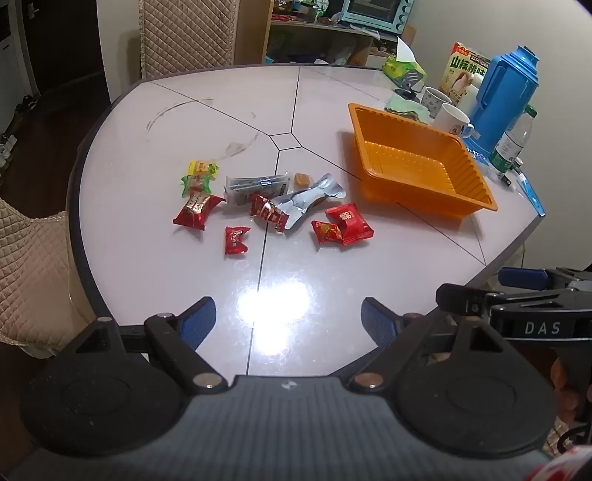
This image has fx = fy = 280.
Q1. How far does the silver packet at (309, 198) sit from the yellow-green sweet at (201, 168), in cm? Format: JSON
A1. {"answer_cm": 16.2}

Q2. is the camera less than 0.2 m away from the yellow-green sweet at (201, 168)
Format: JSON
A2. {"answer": false}

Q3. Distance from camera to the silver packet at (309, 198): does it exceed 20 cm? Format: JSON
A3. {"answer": true}

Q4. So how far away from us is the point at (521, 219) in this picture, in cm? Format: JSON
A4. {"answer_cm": 49.8}

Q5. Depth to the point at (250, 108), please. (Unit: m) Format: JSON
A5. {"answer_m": 0.518}

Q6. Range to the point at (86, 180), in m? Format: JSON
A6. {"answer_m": 0.352}

